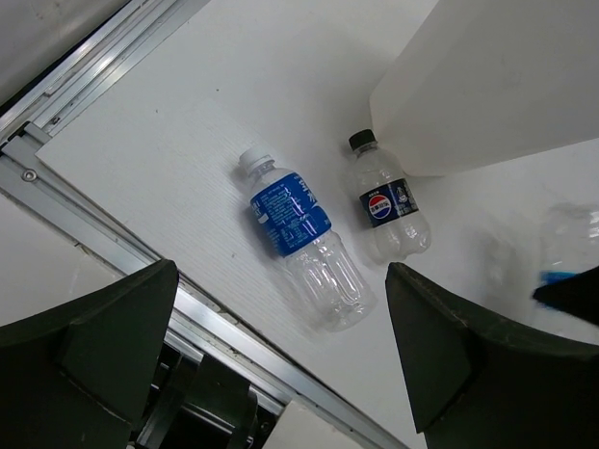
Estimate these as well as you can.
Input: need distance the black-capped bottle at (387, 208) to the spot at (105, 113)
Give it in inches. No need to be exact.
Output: 12 in
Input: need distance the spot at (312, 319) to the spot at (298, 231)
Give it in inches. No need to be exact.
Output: 4 in
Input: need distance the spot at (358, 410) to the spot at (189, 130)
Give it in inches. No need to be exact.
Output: 14 in
